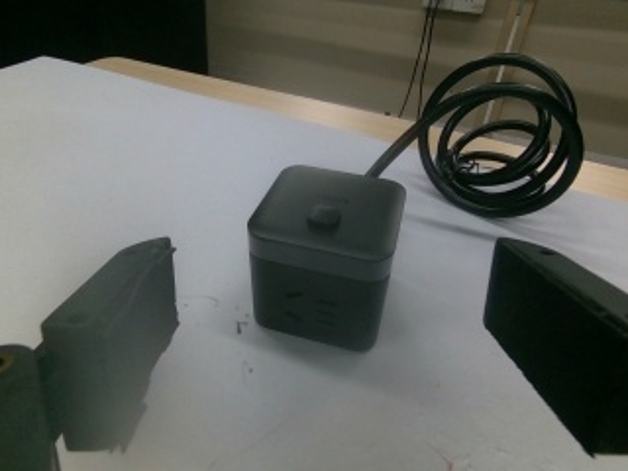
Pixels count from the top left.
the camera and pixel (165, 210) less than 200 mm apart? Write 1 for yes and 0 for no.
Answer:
0
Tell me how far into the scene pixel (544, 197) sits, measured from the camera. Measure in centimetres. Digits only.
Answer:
25.0
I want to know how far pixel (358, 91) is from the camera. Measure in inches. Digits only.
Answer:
57.7
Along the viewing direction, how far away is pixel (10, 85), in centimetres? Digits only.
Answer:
42.9
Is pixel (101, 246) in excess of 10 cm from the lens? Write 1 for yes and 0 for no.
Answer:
1
